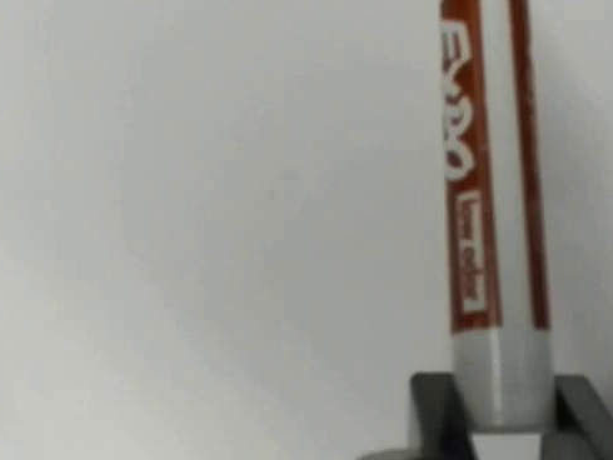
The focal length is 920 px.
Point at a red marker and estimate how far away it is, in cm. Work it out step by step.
Location: (497, 156)
Edge pixels: (444, 157), (537, 152)
Span in the image = sqrt((537 - 444)^2 + (157 - 152)^2) = 93 px
True span ≈ 1.6 cm
Distance from the camera = focal length * true span / span in the image = 920 * 1.6 / 93 = 15.8 cm
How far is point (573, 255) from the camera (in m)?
0.311
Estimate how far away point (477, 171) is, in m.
0.159
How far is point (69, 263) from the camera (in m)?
0.364
